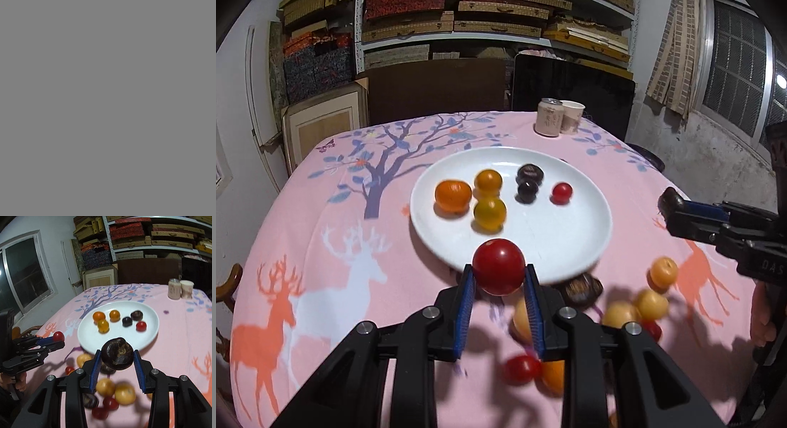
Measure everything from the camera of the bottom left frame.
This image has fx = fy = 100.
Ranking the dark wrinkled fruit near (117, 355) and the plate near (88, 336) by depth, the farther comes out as the plate.
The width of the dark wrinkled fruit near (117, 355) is 3.8 centimeters.
